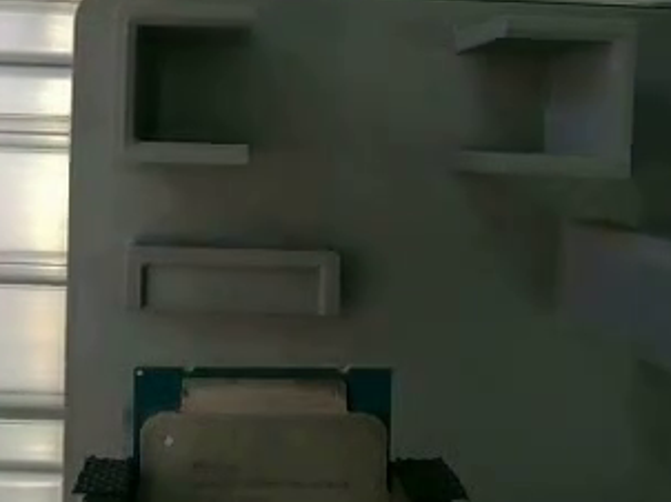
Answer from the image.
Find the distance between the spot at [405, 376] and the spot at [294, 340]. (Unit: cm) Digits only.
3.4

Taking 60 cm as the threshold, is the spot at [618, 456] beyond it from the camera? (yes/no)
no

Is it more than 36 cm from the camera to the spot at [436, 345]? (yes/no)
no

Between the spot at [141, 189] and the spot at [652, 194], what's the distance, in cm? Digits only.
14.8

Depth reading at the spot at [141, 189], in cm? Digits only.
24.2

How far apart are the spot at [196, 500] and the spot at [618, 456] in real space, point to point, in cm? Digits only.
17.0

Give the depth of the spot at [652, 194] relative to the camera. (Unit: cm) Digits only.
26.9

